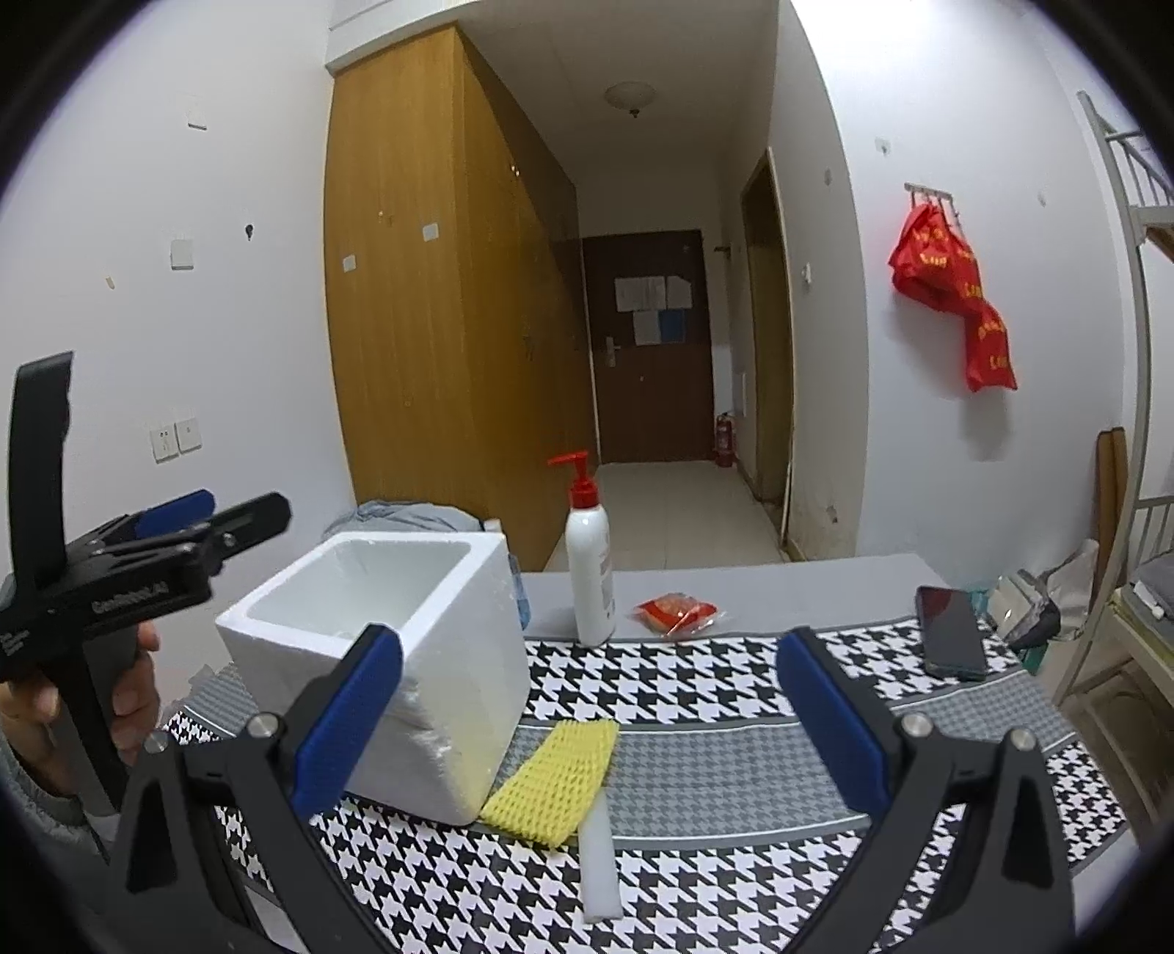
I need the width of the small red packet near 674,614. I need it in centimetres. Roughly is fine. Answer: 7cm
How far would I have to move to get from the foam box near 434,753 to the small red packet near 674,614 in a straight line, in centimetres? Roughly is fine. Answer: 30cm
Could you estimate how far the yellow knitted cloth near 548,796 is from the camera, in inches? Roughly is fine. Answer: 10in
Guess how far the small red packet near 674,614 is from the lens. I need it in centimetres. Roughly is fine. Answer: 46cm
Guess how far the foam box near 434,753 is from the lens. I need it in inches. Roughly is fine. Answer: 9in
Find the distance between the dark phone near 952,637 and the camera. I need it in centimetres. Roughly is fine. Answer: 34cm
